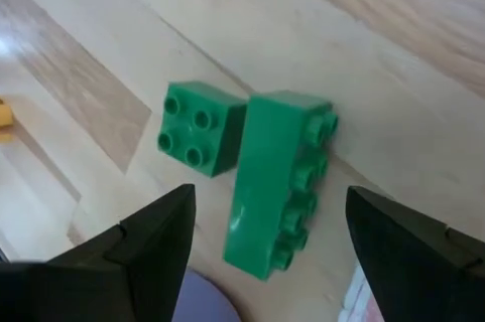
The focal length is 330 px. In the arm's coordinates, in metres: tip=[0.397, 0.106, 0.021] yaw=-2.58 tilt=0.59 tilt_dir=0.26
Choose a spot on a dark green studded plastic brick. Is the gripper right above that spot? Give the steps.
Dark green studded plastic brick: at (204, 116)
Going straight down, the gripper lands at: (274, 196)
Error right in the image ≈ -0.036 m
Error up in the image ≈ 0.024 m
Image right, in the arm's axes = (cos(yaw), sin(yaw)) = (cos(-2.58), sin(-2.58)) = (-0.846, -0.533)
Image up, in the arm's axes = (-sin(yaw), cos(yaw)) = (0.533, -0.846)
Move = error right × image right + error up × image up = -0.036 × (-0.846, -0.533) + 0.024 × (0.533, -0.846) = (0.043, -0.001) m
Goal = tip + move = (0.397, 0.106) + (0.043, -0.001) = (0.440, 0.105) m
Distance to move = √(0.043² + (-0.001)²) = 0.043 m
Lined up (within 0.02 m)? 0.043 ≥ 0.02, so no
